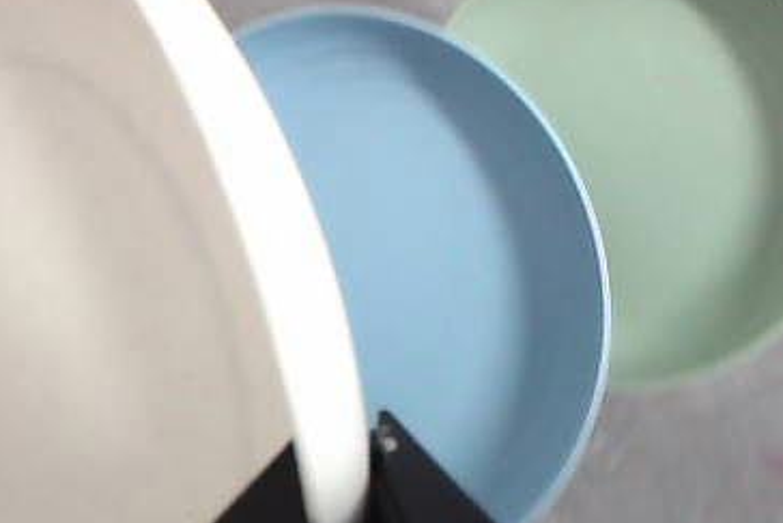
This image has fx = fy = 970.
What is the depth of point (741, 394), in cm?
50.8
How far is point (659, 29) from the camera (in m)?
0.415
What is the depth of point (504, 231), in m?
0.314
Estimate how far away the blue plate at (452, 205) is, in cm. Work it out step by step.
Real size ≈ 16.5 cm
Edge pixels: (375, 10), (547, 504)
Size in pixels = √((547 - 375)² + (504 - 10)²) = 523 px
Depth = focal length · real size / size in pixels = 970 · 16.5 / 523 = 30.6 cm
